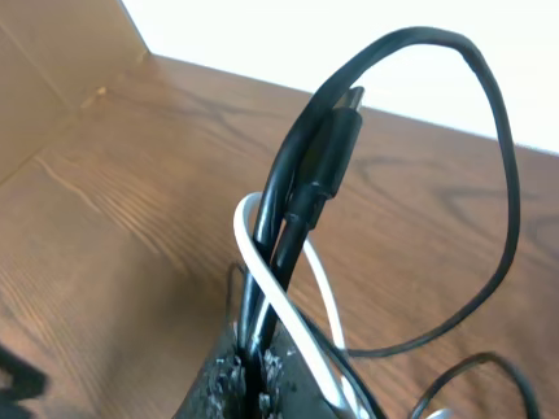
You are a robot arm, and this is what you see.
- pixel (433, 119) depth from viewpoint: 22.4 inches
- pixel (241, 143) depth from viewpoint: 25.6 inches
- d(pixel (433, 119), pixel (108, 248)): 19.0 inches
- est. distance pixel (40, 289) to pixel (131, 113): 14.6 inches
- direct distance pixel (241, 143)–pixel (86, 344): 14.1 inches
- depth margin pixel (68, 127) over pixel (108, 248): 9.2 inches
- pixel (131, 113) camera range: 31.0 inches
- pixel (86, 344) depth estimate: 19.9 inches
